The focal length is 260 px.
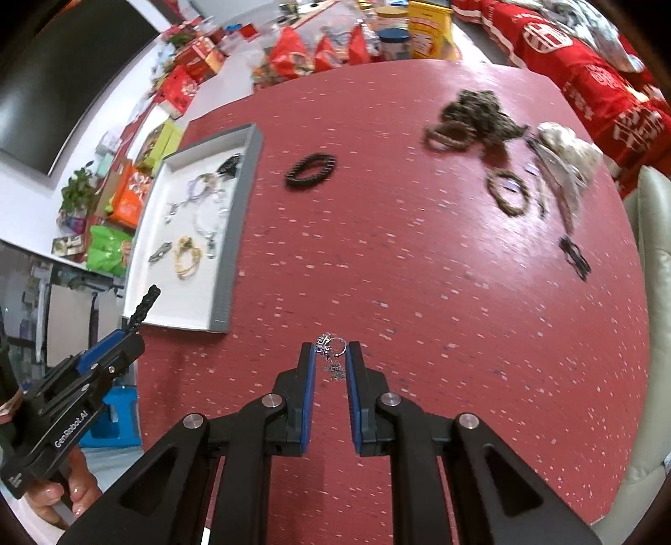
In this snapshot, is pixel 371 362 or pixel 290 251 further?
pixel 290 251

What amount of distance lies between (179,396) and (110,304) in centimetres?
96.0

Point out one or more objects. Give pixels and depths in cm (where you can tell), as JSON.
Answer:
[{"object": "black clip", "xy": [575, 258]}, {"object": "chain", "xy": [334, 350]}, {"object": "white bow clip", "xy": [567, 154]}, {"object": "brown braided band", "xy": [508, 192]}, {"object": "tray", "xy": [222, 294], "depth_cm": 26.6}]

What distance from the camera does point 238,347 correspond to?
0.893 ft

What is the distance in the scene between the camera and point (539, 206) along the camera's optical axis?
0.677 feet

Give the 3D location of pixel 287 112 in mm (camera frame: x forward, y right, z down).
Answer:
(338, -65, -275)

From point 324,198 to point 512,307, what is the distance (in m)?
0.231

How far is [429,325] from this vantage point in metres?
0.221

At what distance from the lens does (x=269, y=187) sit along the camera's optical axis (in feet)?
1.014

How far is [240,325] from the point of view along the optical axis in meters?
0.277

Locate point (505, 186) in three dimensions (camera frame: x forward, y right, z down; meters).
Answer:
(0.222, 0.198, -0.112)

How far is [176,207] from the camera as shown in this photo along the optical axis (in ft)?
1.161

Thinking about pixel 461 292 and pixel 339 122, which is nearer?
pixel 461 292

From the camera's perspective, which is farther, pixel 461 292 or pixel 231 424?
pixel 461 292

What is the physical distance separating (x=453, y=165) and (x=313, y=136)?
0.612 ft

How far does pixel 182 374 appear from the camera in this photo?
0.289 m

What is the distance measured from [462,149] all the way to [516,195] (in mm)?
85

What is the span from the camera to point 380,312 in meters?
0.237
